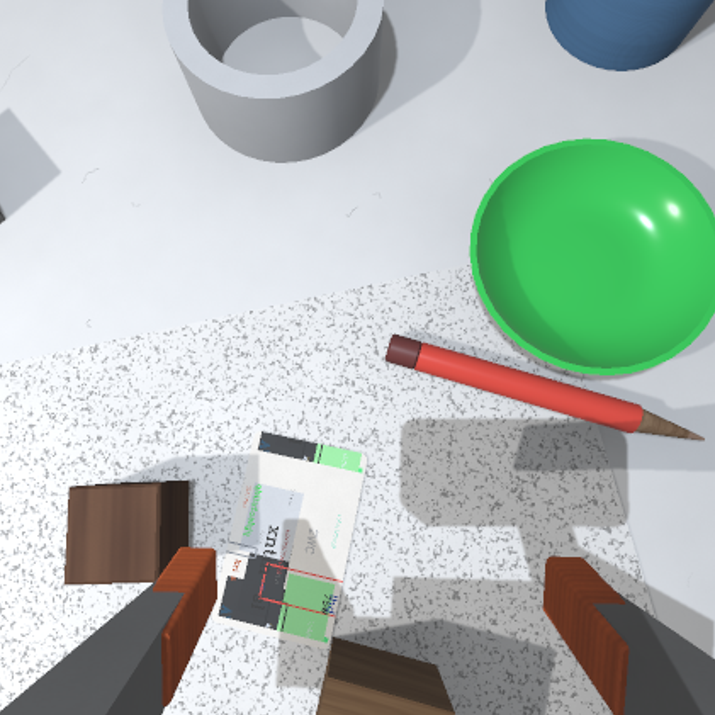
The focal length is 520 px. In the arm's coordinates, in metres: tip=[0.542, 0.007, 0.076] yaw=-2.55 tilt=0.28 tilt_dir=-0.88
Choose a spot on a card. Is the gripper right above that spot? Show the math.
Card: at (291, 539)
Going straight down, the gripper lands at: (369, 528)
Error right in the image ~ -0.036 m
Error up in the image ~ -0.005 m
Image right, in the arm's axes = (cos(yaw), sin(yaw)) = (cos(-2.55), sin(-2.55)) = (-0.830, -0.558)
Image up, in the arm's axes = (-sin(yaw), cos(yaw)) = (0.558, -0.830)
Move = error right * image right + error up * image up = -0.036 * (-0.830, -0.558) + (-0.005) * (0.558, -0.830) = (0.027, 0.024) m
New position = tip + move = (0.542, 0.007) + (0.027, 0.024) = (0.569, 0.031) m
Distance to move = sqrt(0.027**2 + 0.024**2) = 0.036 m
Lined up (within 0.02 m)? 0.036 >= 0.02, so no
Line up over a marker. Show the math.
Marker: at (530, 388)
Going straight down, the gripper lands at: (369, 528)
Error right in the image ~ 0.070 m
Error up in the image ~ 0.064 m
Image right, in the arm's axes = (cos(yaw), sin(yaw)) = (cos(-2.55), sin(-2.55)) = (-0.830, -0.558)
Image up, in the arm's axes = (-sin(yaw), cos(yaw)) = (0.558, -0.830)
Move = error right * image right + error up * image up = 0.070 * (-0.830, -0.558) + 0.064 * (0.558, -0.830) = (-0.022, -0.092) m
New position = tip + move = (0.542, 0.007) + (-0.022, -0.092) = (0.520, -0.085) m
Distance to move = sqrt((-0.022)**2 + (-0.092)**2) = 0.095 m
Lined up before moving (within 0.02 m)? 0.095 >= 0.02, so no
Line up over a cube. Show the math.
Cube: at (124, 530)
Going straight down, the gripper lands at: (369, 528)
Error right in the image ~ -0.097 m
Error up in the image ~ 0.001 m
Image right, in the arm's axes = (cos(yaw), sin(yaw)) = (cos(-2.55), sin(-2.55)) = (-0.830, -0.558)
Image up, in the arm's axes = (-sin(yaw), cos(yaw)) = (0.558, -0.830)
Move = error right * image right + error up * image up = -0.097 * (-0.830, -0.558) + 0.001 * (0.558, -0.830) = (0.081, 0.053) m
New position = tip + move = (0.542, 0.007) + (0.081, 0.053) = (0.623, 0.060) m
Distance to move = sqrt(0.081**2 + 0.053**2) = 0.097 m
Lined up before moving (within 0.02 m)? 0.097 >= 0.02, so no
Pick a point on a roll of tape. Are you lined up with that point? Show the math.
Roll of tape: at (284, 102)
Going straight down, the gripper lands at: (369, 528)
Error right in the image ~ -0.041 m
Error up in the image ~ 0.182 m
Image right, in the arm's axes = (cos(yaw), sin(yaw)) = (cos(-2.55), sin(-2.55)) = (-0.830, -0.558)
Image up, in the arm's axes = (-sin(yaw), cos(yaw)) = (0.558, -0.830)
Move = error right * image right + error up * image up = -0.041 * (-0.830, -0.558) + 0.182 * (0.558, -0.830) = (0.136, -0.128) m
New position = tip + move = (0.542, 0.007) + (0.136, -0.128) = (0.678, -0.121) m
Distance to move = sqrt(0.136**2 + (-0.128)**2) = 0.187 m
Lined up (within 0.02 m)? 0.187 >= 0.02, so no
